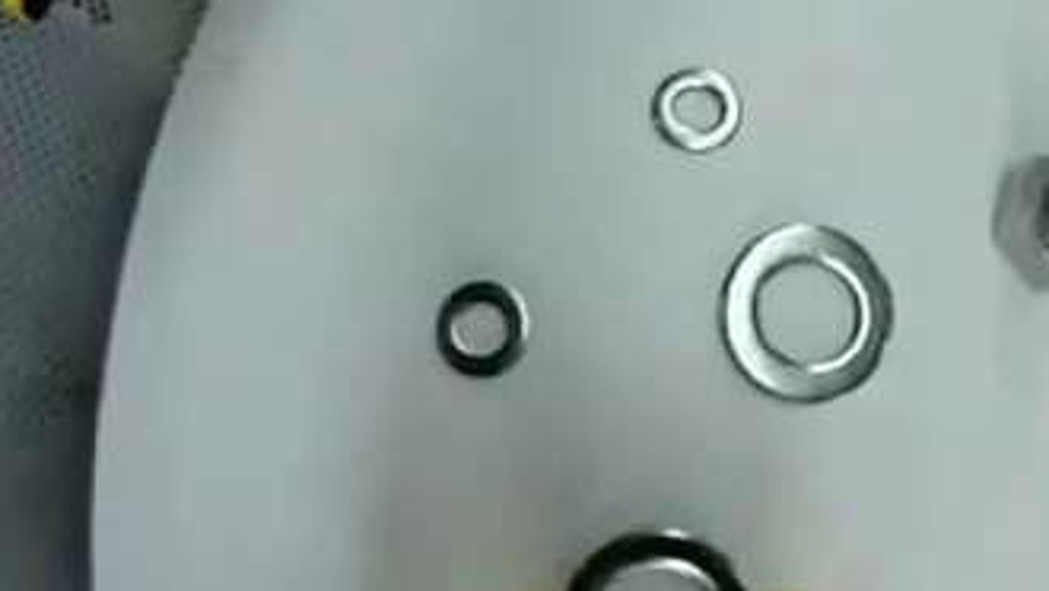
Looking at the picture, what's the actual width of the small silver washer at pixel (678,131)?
1.9 cm

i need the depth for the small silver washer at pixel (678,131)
14.4 cm

